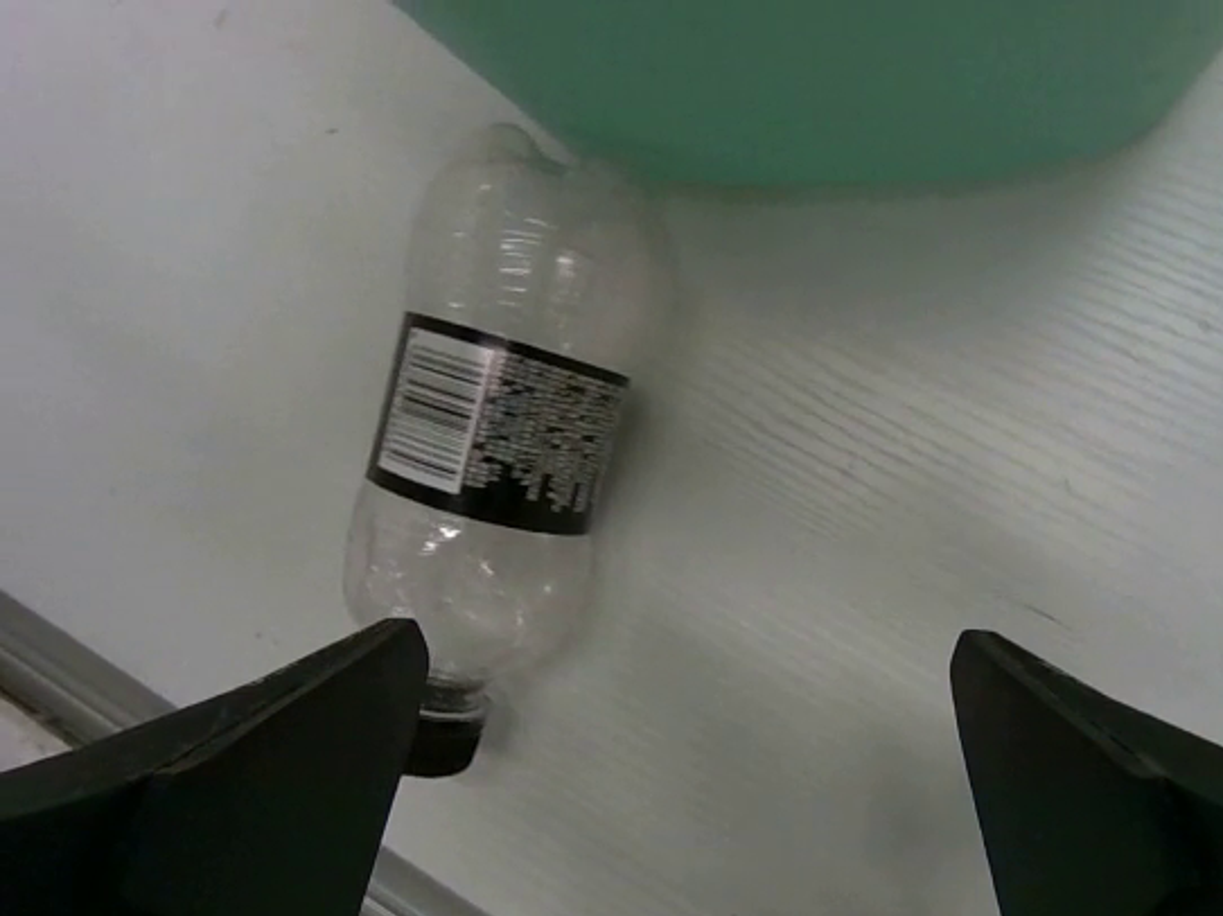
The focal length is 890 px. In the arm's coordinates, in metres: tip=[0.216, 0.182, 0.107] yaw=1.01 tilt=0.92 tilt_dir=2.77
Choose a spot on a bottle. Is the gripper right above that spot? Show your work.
Bottle: at (538, 269)
Where the gripper would land: (783, 618)
Gap right in the picture ≈ -0.048 m
Gap up in the picture ≈ 0.082 m
Picture right, in the arm's axes = (cos(yaw), sin(yaw)) = (cos(1.01), sin(1.01)) = (0.532, 0.847)
Picture up, in the arm's axes = (-sin(yaw), cos(yaw)) = (-0.847, 0.532)
Move = gap right × picture right + gap up × picture up = -0.048 × (0.532, 0.847) + 0.082 × (-0.847, 0.532) = (-0.095, 0.003) m
New position = tip + move = (0.216, 0.182) + (-0.095, 0.003) = (0.121, 0.185) m
Length of the move = √((-0.095)² + 0.003²) = 0.095 m
Lined up (within 0.02 m)? 0.095 ≥ 0.02, so no
